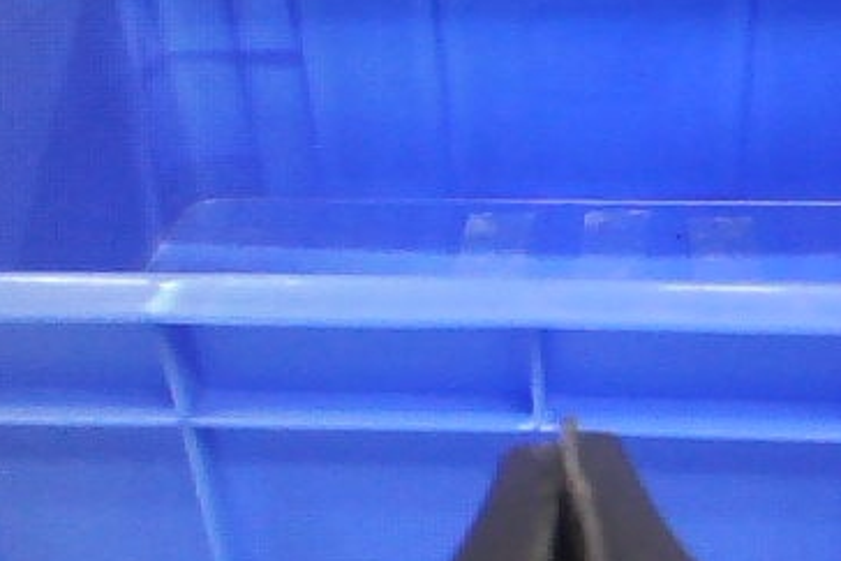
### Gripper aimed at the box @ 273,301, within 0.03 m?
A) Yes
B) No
B) No

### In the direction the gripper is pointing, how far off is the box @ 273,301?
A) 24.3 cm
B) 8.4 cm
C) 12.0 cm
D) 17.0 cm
B) 8.4 cm

